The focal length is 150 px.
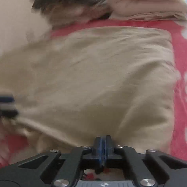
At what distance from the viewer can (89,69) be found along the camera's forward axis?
0.215m

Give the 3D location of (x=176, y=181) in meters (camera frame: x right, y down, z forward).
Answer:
(0.037, 0.039, 0.049)

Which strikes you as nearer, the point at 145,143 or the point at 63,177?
the point at 63,177

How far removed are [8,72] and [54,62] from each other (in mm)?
146

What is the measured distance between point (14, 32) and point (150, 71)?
121.1cm

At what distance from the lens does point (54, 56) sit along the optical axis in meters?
0.276

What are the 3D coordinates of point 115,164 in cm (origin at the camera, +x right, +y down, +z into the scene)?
(1.3, 4.4, 8.5)

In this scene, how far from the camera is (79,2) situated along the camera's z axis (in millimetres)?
379

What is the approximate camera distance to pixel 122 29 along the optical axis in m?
0.258

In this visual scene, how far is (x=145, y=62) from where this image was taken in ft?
0.614

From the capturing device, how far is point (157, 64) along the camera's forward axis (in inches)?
7.05

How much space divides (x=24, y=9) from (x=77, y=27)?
984 mm

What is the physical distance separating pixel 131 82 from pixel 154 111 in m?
0.047

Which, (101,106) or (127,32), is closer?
(101,106)

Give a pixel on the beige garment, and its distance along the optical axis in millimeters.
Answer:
[96,80], 196 millimeters

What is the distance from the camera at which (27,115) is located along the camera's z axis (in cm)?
20.4

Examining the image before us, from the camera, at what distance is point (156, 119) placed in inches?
5.38

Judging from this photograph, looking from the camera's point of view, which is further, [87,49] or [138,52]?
[87,49]
